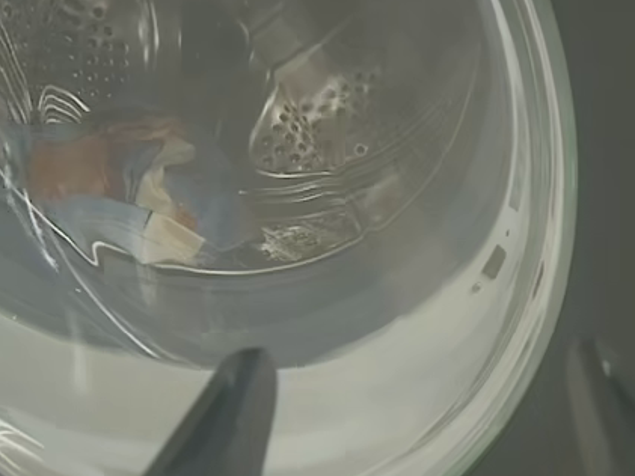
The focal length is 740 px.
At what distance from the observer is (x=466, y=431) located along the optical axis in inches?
9.18

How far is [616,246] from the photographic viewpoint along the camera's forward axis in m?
0.195

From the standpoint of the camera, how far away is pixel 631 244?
193 millimetres

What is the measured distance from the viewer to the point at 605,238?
19.7 centimetres
